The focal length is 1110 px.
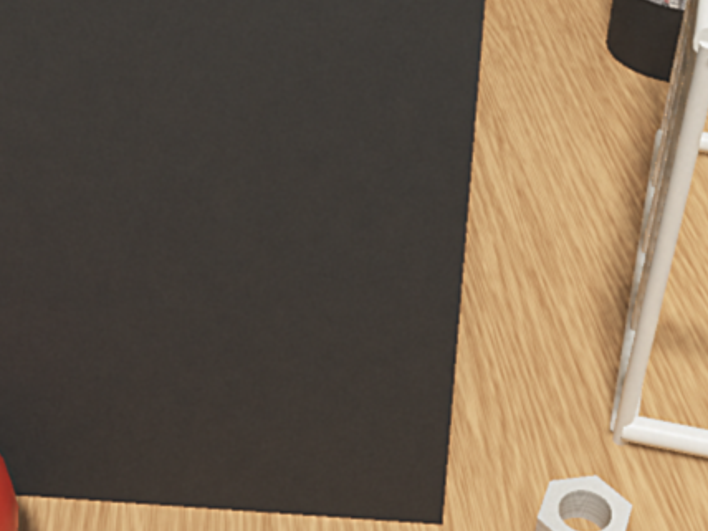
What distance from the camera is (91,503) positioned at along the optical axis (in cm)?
35.0

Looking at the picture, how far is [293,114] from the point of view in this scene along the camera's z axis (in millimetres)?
253

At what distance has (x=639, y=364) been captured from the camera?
0.342m

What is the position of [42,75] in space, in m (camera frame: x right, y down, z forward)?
(-0.069, -0.042, 0.254)

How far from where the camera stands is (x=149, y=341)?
0.304 metres

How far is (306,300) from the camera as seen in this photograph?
0.288m

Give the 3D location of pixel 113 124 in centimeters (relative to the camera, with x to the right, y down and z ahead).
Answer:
(-5.5, -3.2, 26.1)

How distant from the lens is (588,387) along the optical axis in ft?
1.270

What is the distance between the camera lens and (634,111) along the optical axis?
1.743 ft

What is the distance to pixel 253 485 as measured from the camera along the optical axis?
338mm

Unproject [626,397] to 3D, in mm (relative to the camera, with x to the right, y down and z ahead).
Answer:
(88, 43, 352)

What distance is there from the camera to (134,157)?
0.266m
